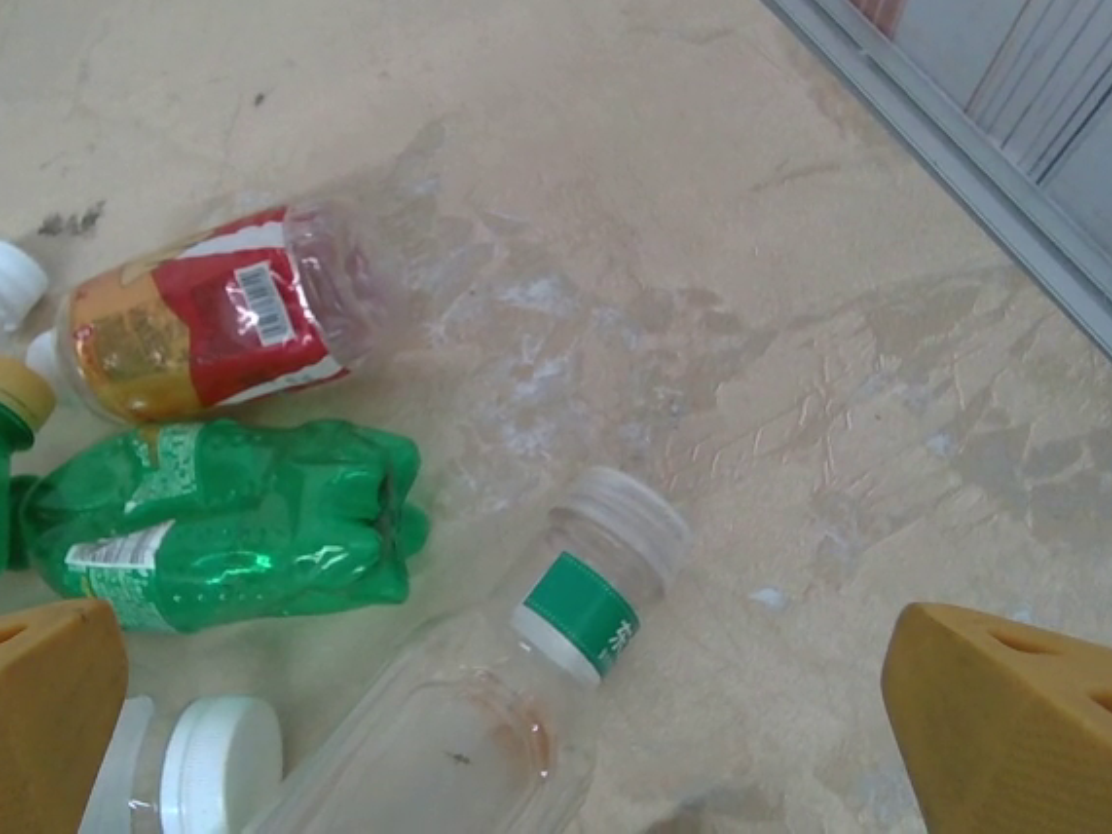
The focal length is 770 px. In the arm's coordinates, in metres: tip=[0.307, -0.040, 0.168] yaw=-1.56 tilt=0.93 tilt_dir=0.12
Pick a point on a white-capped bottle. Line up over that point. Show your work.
White-capped bottle: pixel (470, 737)
Going straight down, the gripper lands at: (568, 689)
Offset right in the picture: about -0.021 m
Offset up in the picture: about -0.011 m
Picture right, in the arm's axes = (cos(yaw), sin(yaw)) = (cos(-1.56), sin(-1.56)) = (0.011, -1.000)
Picture up, in the arm's axes = (-sin(yaw), cos(yaw)) = (1.000, 0.011)
Move = offset right * picture right + offset up * picture up = -0.021 * (0.011, -1.000) + (-0.011) * (1.000, 0.011) = (-0.011, 0.021) m
Target = tip + move = (0.307, -0.040) + (-0.011, 0.021) = (0.296, -0.019) m
Length of the move = sqrt((-0.011)^2 + 0.021^2) = 0.024 m
Lined up to begin with (within 0.02 m)? 0.024 >= 0.02, so no
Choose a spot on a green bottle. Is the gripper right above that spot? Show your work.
Green bottle: pixel (211, 523)
Going straight down, the gripper lands at: (568, 689)
Offset right in the picture: about -0.104 m
Offset up in the picture: about 0.045 m
Picture right, in the arm's axes = (cos(yaw), sin(yaw)) = (cos(-1.56), sin(-1.56)) = (0.011, -1.000)
Picture up, in the arm's axes = (-sin(yaw), cos(yaw)) = (1.000, 0.011)
Move = offset right * picture right + offset up * picture up = -0.104 * (0.011, -1.000) + 0.045 * (1.000, 0.011) = (0.044, 0.104) m
Target = tip + move = (0.307, -0.040) + (0.044, 0.104) = (0.351, 0.064) m
Length of the move = sqrt(0.044^2 + 0.104^2) = 0.113 m
Lined up (within 0.02 m)? 0.113 >= 0.02, so no
